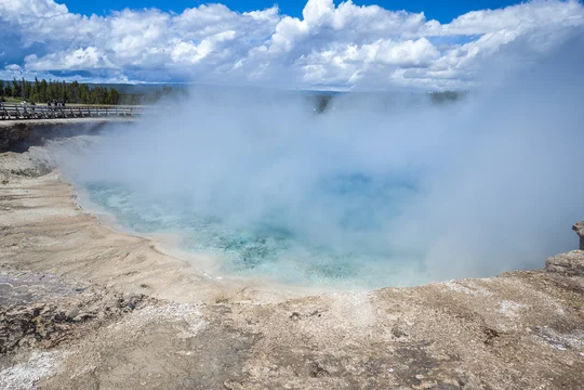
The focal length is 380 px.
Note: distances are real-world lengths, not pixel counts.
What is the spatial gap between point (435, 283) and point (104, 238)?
961 cm

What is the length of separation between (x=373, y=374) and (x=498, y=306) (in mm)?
3166

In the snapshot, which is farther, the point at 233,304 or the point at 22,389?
the point at 233,304

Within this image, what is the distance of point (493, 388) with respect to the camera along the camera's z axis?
498cm

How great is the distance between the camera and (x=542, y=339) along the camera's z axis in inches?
236

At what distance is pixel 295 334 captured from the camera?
6208mm

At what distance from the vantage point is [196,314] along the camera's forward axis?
666cm

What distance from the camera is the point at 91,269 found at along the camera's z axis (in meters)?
9.64

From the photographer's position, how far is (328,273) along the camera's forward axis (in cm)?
1047

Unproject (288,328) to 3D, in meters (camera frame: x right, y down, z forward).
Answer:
(-0.07, 2.25, 6.35)

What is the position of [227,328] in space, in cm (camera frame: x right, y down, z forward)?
(-108, 224, 629)

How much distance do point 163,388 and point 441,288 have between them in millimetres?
5435

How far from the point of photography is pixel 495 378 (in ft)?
16.9

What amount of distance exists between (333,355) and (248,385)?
1.39m

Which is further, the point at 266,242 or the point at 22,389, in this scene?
the point at 266,242

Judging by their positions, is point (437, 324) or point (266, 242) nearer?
point (437, 324)

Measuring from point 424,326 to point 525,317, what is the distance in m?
1.77

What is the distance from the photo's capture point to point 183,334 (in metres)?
6.05

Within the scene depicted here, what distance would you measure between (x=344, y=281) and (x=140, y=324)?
5.49 metres

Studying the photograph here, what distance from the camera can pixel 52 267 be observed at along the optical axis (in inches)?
375

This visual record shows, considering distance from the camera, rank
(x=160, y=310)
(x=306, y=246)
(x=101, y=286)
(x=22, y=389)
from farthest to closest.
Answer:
1. (x=306, y=246)
2. (x=101, y=286)
3. (x=160, y=310)
4. (x=22, y=389)

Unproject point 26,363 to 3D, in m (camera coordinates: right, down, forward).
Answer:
(-3.72, 2.36, 5.16)

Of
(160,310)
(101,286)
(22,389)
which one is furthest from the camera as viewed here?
(101,286)
